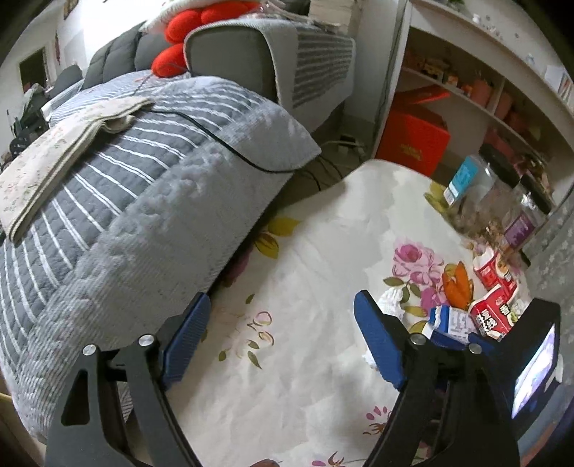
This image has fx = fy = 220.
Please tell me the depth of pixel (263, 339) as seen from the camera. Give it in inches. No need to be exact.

8 inches

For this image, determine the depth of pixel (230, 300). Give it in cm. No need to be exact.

23 centimeters

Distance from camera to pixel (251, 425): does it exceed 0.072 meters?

Yes

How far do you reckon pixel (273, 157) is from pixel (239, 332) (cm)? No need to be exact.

22 centimeters

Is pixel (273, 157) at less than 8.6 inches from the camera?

No

